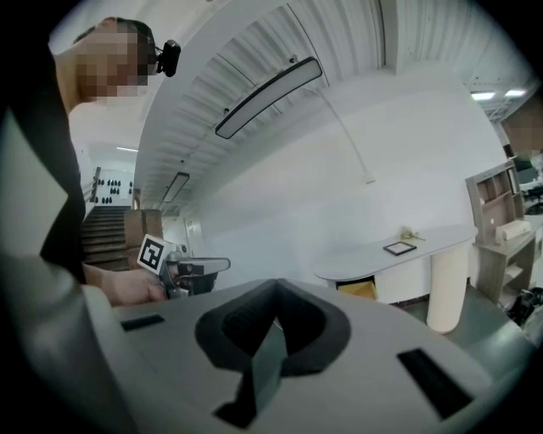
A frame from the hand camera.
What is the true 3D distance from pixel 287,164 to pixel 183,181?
1702 millimetres
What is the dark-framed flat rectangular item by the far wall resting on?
It is resting on the white table with the rounded end.
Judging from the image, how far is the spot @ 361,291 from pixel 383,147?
1263 millimetres
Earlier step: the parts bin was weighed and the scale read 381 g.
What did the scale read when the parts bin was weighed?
381 g
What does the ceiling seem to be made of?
It seems to be made of corrugated metal sheets.
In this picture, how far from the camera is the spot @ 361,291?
663 millimetres
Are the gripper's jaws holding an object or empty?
Empty
